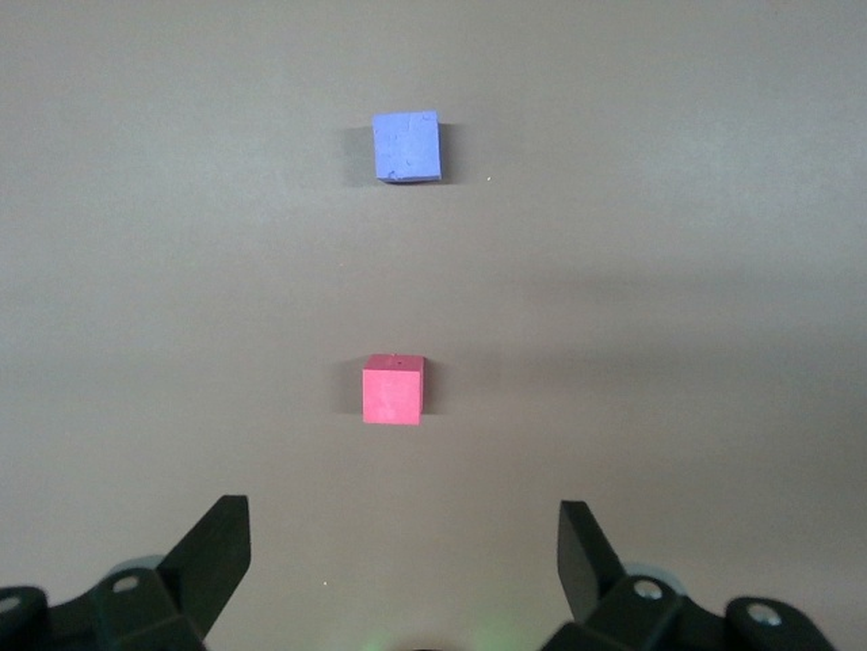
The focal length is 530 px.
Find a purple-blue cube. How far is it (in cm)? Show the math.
Location: (407, 144)
Endpoints: (405, 111), (409, 182)
Span in pixels = √((409 - 405)² + (182 - 111)²) = 71 px
Physical span ≈ 6.4 cm
Distance = focal length × physical span / span in pixels = 530 × 6.4 / 71 = 47.8 cm
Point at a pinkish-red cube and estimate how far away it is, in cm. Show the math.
Location: (393, 388)
Endpoints: (393, 354), (393, 425)
Span in pixels = 425 - 354 = 71 px
Physical span ≈ 7.7 cm
Distance = focal length × physical span / span in pixels = 530 × 7.7 / 71 = 57.5 cm
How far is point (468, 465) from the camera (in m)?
0.63
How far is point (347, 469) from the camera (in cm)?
63.2
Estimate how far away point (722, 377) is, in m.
0.59
